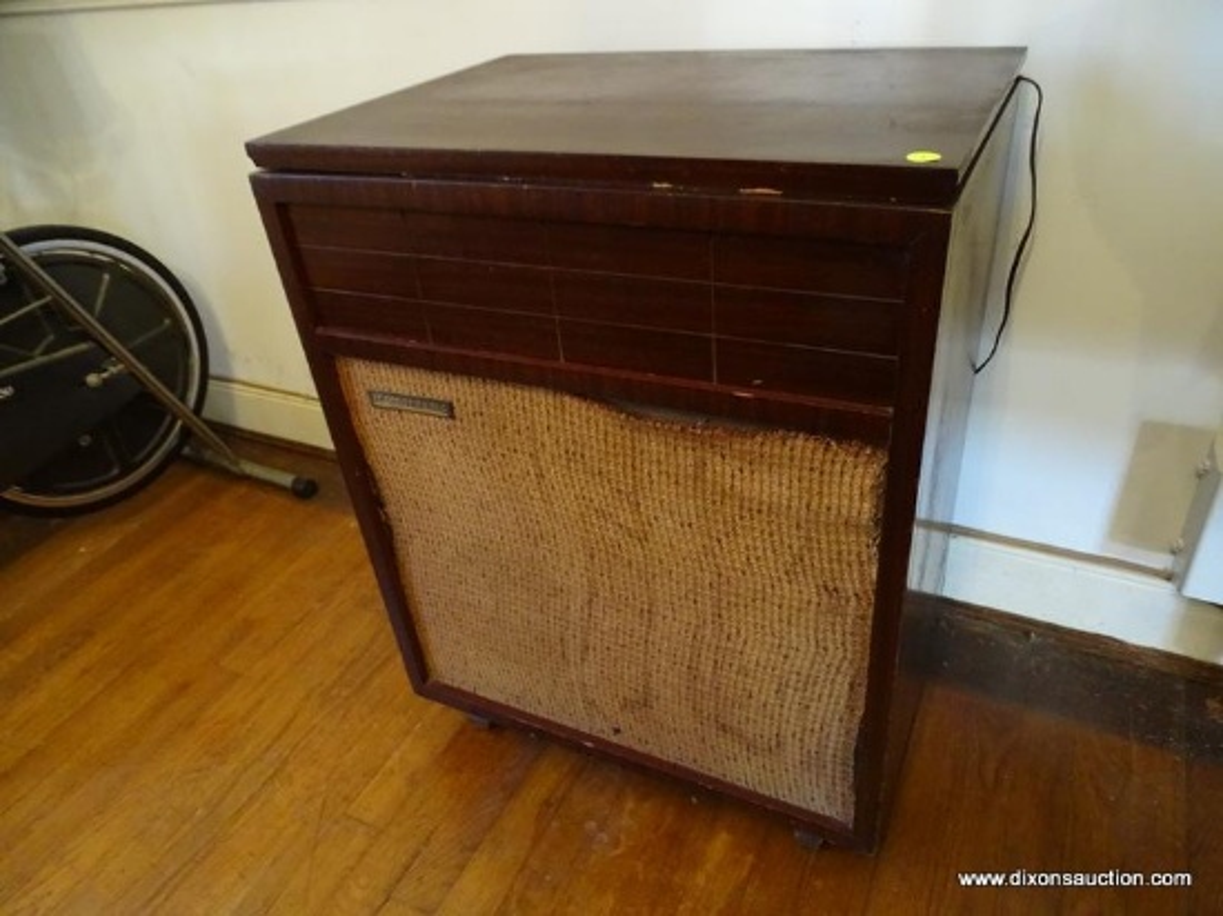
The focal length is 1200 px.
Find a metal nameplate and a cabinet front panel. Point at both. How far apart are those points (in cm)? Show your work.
Metal nameplate: at (412, 403), depth ≈ 106.4 cm
Cabinet front panel: at (617, 299), depth ≈ 91.5 cm
Gap across the image ≈ 19.5 cm
Depth gap = 106.4 - 91.5 = 14.9 cm
Distance = sqrt(gap across the image^2 + depth gap^2) = sqrt(19.5^2 + 14.9^2) = 24.5 cm
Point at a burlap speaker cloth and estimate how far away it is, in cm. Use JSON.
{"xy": [637, 574], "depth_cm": 107.1}
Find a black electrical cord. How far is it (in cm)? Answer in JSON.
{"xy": [1026, 230], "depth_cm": 120.5}
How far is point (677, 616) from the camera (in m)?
1.082
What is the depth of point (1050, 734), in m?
1.320
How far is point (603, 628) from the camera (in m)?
1.135
